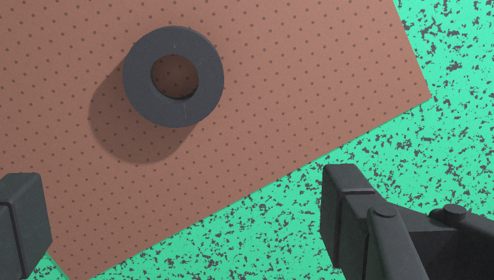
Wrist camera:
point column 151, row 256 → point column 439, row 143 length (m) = 0.237
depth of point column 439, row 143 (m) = 0.326
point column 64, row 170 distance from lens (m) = 0.307
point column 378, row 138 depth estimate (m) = 0.321
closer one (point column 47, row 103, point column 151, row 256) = point column 47, row 103
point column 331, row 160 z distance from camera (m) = 0.323
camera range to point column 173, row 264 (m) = 0.340
